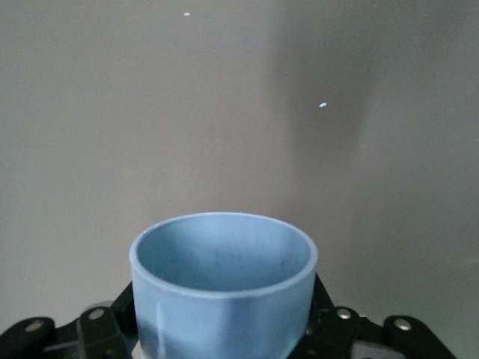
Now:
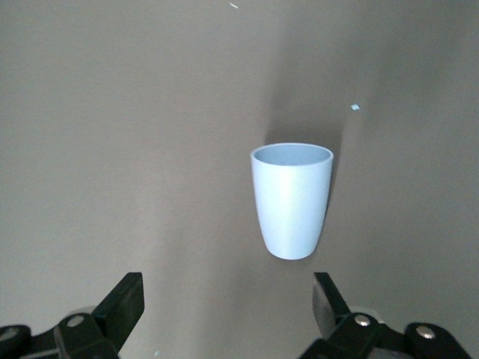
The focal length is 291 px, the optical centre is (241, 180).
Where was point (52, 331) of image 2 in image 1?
on the gripper
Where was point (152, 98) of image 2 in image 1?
[115, 118]
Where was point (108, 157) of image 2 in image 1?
[83, 179]
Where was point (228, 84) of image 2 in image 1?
[188, 95]
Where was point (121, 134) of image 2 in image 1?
[92, 156]
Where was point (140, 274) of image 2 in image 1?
on the gripper
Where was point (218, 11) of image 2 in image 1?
[167, 22]
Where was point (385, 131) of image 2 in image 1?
[354, 127]
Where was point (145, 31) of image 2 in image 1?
[97, 51]
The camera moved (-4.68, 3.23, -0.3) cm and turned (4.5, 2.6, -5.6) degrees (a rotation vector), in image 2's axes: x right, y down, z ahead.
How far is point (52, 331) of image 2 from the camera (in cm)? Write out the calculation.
In image 1: it moves with the camera, so can't triangulate
Depth ≈ 10.7 cm
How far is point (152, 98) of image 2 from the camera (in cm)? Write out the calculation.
In image 1: (115, 118)
Lens distortion: small
Corrected for the turn = (115, 118) rotated by (-4.5, -2.6, 5.6) degrees = (107, 128)
Shift in x = 107 - 152 = -45 px
Pixels from centre = 107 - 241 = -134 px
Depth = (focal length × move right - pixels from centre × move ahead) / shift = (291 × (-4.68) - (-134) × (-0.3)) / (-45) = (-1361.88 - 40.2) / (-45) = -1402.08 / (-45) = 31.2 cm
